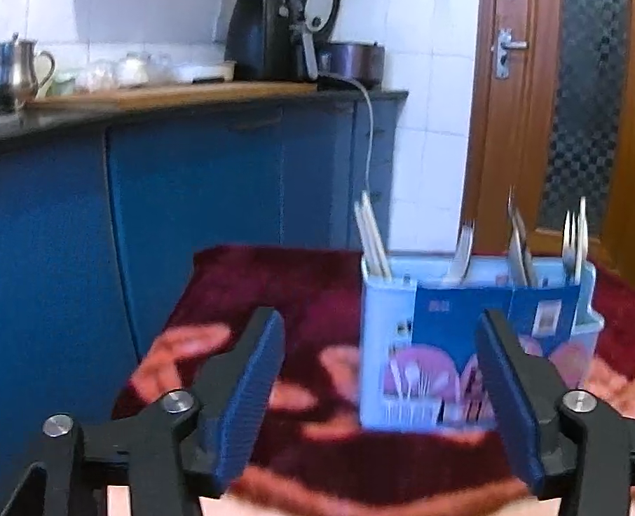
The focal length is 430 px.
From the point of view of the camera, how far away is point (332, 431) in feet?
0.997

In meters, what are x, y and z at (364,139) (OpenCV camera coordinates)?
(0.151, -0.387, 1.371)

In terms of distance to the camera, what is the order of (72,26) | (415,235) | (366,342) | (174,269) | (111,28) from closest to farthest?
(366,342) → (174,269) → (72,26) → (111,28) → (415,235)

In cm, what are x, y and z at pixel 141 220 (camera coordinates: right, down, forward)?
(-29.5, -5.5, 68.1)

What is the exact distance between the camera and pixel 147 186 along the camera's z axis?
26.51 inches

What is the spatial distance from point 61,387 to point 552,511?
67.2 centimetres

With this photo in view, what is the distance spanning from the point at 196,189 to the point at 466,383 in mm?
632

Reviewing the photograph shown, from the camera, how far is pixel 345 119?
123.0cm

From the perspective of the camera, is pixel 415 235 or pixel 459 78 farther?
pixel 415 235

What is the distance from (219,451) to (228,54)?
1.318 metres

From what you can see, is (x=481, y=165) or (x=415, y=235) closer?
(x=481, y=165)

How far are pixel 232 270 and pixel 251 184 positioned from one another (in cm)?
41.9

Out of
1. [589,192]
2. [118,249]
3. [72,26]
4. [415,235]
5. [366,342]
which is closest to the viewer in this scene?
[366,342]

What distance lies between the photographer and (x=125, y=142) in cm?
61.1

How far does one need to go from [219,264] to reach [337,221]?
809 mm

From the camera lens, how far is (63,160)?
0.521m

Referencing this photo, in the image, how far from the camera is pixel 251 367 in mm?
94

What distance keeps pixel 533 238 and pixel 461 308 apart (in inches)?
55.32

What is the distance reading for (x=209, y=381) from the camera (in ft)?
0.286

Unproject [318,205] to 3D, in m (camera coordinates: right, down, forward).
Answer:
(0.002, -0.145, 1.209)

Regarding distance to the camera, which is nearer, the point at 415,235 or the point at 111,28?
the point at 111,28

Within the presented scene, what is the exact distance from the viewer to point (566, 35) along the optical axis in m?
1.161

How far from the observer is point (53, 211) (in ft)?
1.732
